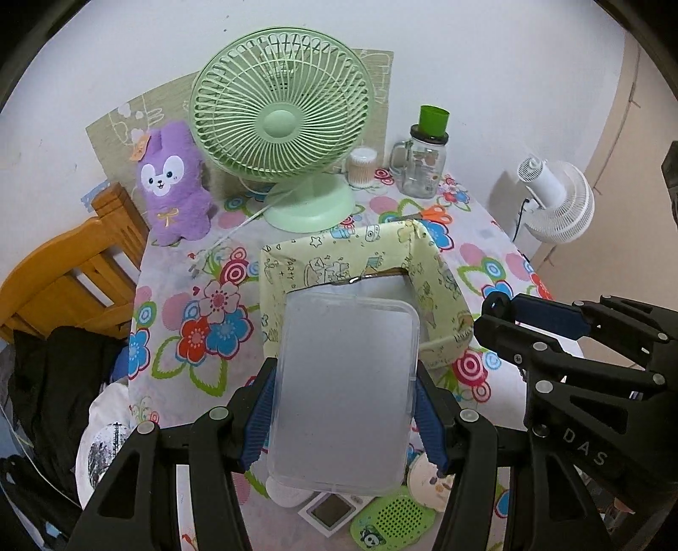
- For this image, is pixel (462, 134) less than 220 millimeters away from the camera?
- No.
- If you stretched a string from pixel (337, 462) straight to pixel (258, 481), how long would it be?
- 221 millimeters.
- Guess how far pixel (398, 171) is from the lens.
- 478 millimeters.
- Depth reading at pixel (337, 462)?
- 89 millimeters.
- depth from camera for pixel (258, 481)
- 229 millimeters.
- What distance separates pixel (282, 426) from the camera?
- 93 millimeters.
